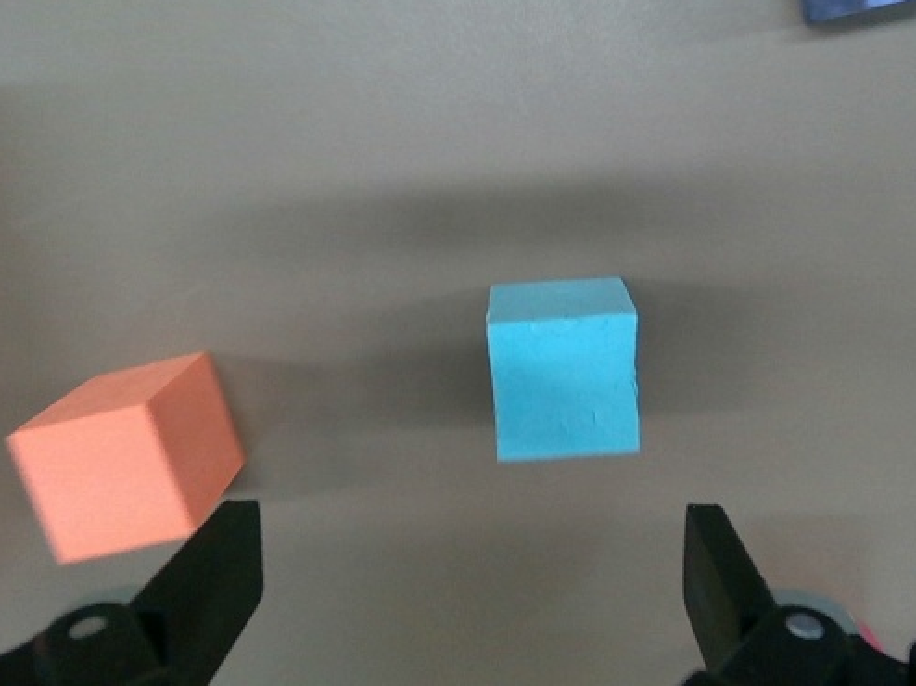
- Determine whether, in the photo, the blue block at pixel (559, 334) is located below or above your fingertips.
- In the photo, the blue block at pixel (559, 334) is above the fingertips.
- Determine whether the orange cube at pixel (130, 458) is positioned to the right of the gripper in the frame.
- no
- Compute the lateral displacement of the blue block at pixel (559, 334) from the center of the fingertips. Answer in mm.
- Measured sideways from the fingers, the position of the blue block at pixel (559, 334) is 25 mm to the right.
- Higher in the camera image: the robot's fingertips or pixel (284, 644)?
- The robot's fingertips are higher in the camera image.
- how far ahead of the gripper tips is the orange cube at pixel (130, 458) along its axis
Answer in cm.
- Along the gripper's pointing direction, the orange cube at pixel (130, 458) lies ahead of the fingertips by 12.6 cm.
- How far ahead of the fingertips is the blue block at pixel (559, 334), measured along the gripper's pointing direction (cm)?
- Only counting the approach direction, the blue block at pixel (559, 334) is forward of the fingertip plane by 12.0 cm.
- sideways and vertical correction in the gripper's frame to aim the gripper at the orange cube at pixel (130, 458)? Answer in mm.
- To center the orange cube at pixel (130, 458) on the tool axis, the gripper moves 151 mm to the left and 35 mm down.
